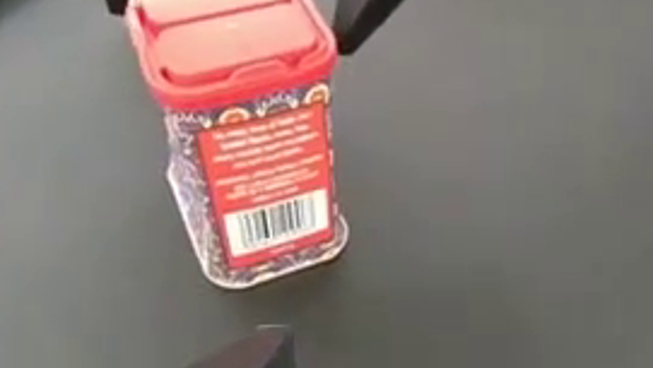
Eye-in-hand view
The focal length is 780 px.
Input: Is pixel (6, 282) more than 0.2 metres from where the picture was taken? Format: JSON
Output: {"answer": true}
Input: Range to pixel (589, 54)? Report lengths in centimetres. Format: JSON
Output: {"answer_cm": 32.6}
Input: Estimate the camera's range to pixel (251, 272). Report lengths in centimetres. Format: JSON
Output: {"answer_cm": 24.6}
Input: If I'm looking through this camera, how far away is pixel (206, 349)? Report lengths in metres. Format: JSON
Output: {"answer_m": 0.234}
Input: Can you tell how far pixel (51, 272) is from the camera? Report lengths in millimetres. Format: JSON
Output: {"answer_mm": 259}
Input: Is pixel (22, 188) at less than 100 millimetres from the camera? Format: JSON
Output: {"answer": false}
